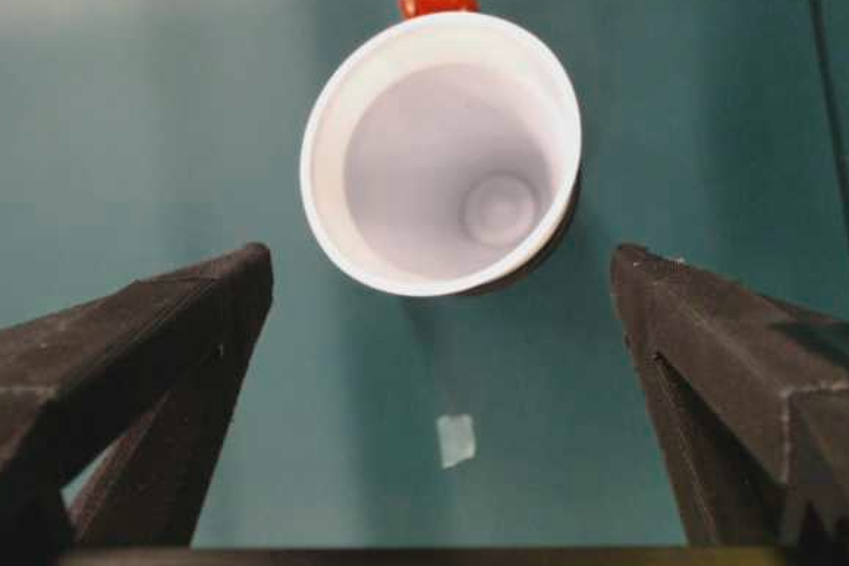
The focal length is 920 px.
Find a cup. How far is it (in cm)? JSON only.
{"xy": [443, 141], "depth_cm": 29.3}
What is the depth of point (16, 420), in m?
0.062
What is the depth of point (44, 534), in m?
0.065
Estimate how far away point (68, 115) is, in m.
0.332
